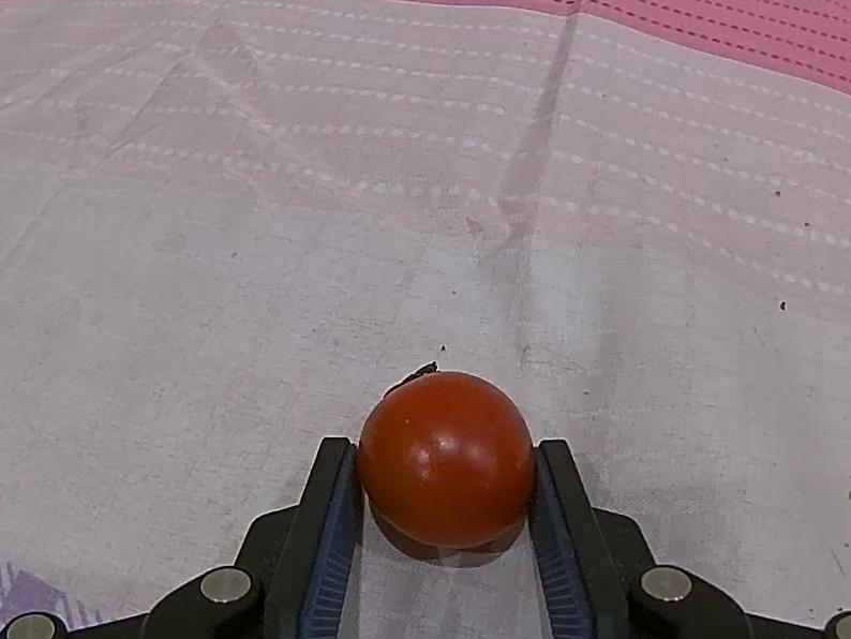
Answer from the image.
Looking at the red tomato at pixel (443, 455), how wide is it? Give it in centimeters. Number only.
2.9
